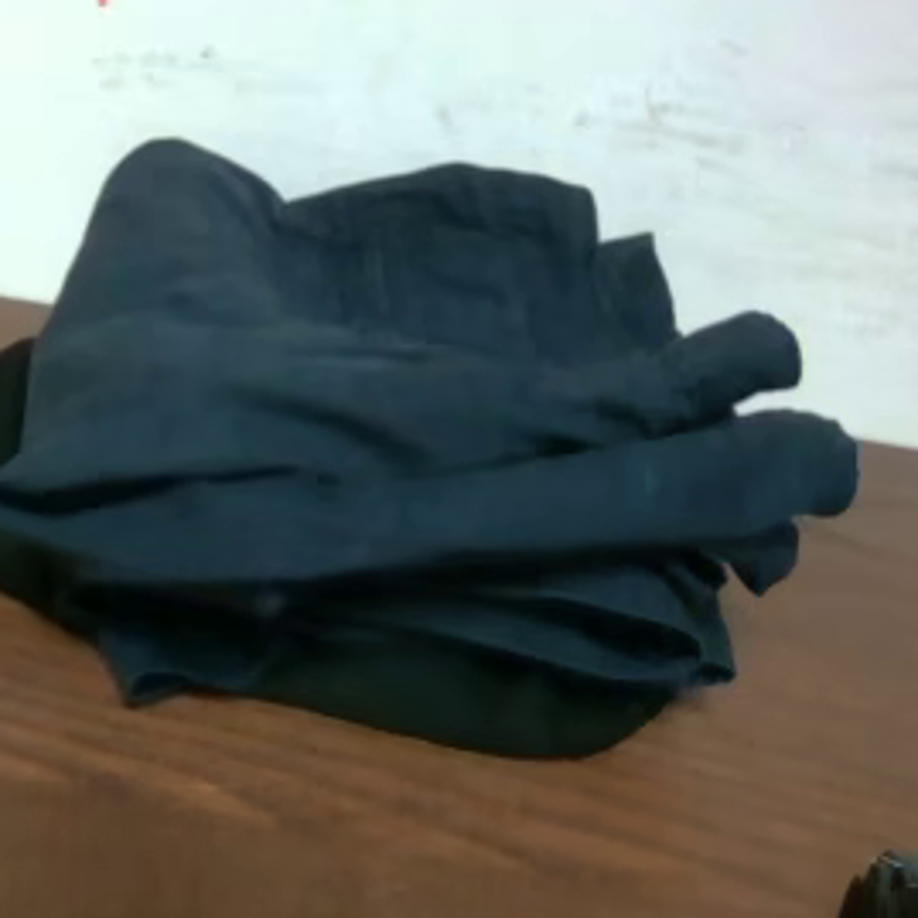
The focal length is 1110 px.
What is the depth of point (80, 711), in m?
0.35
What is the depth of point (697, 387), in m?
0.34
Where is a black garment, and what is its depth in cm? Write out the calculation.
Position in the image: (380, 431)
Opposite edges: (25, 421), (827, 421)
Size in pixels = 827 - 25 = 802 px
True size ≈ 24.3 cm
Distance from the camera = focal length * true size / size in pixels = 1110 * 24.3 / 802 = 33.6 cm
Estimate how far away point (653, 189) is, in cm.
56.2
